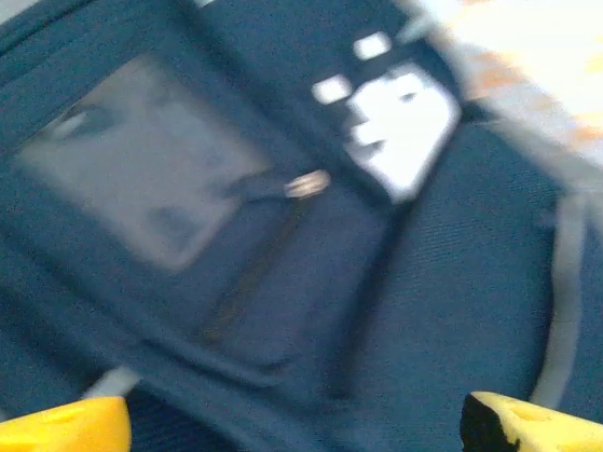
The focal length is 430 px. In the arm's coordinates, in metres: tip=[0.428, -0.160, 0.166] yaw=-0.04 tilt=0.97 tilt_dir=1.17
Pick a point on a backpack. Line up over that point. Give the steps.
Backpack: pixel (201, 200)
Going straight down, the gripper lands at: (182, 435)
Offset right in the image ≈ -0.005 m (measured parallel to the ground, though from here the point appears right of the landing spot)
Offset up in the image ≈ 0.108 m
Image right, in the arm's axes = (cos(yaw), sin(yaw)) = (cos(-0.04), sin(-0.04)) = (0.999, -0.040)
Image up, in the arm's axes = (-sin(yaw), cos(yaw)) = (0.040, 0.999)
Move = offset right × image right + offset up × image up = -0.005 × (0.999, -0.040) + 0.108 × (0.040, 0.999) = (-0.001, 0.108) m
Goal = tip + move = (0.428, -0.160) + (-0.001, 0.108) = (0.427, -0.052) m
Length of the move = √((-0.001)² + 0.108²) = 0.108 m
Lined up already (within 0.02 m)? 0.108 ≥ 0.02, so no
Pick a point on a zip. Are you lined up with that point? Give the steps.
Zip: pixel (302, 189)
Going straight down, the gripper lands at: (182, 435)
Offset right in the image ≈ 0.047 m
Offset up in the image ≈ 0.123 m
Image right, in the arm's axes = (cos(yaw), sin(yaw)) = (cos(-0.04), sin(-0.04)) = (0.999, -0.040)
Image up, in the arm's axes = (-sin(yaw), cos(yaw)) = (0.040, 0.999)
Move = offset right × image right + offset up × image up = 0.047 × (0.999, -0.040) + 0.123 × (0.040, 0.999) = (0.052, 0.121) m
Goal = tip + move = (0.428, -0.160) + (0.052, 0.121) = (0.480, -0.039) m
Length of the move = √(0.052² + 0.121²) = 0.132 m
Lined up (within 0.02 m)? 0.132 ≥ 0.02, so no
